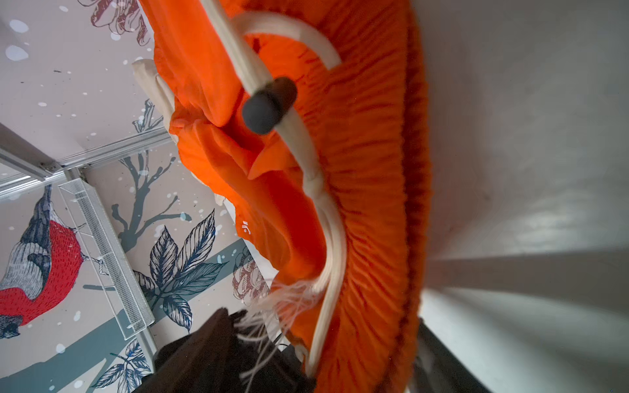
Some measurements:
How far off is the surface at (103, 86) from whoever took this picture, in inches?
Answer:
The camera is 23.0 in from the surface at (103, 86).
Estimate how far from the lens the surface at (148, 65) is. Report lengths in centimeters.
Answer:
About 46.1 cm.
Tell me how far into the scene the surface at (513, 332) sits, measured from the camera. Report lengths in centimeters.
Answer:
Maybe 7.5 cm.
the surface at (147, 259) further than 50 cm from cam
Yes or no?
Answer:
yes
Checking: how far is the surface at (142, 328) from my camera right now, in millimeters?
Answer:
Its depth is about 632 mm.
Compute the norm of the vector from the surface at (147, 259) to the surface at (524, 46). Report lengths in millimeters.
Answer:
927 mm or so.
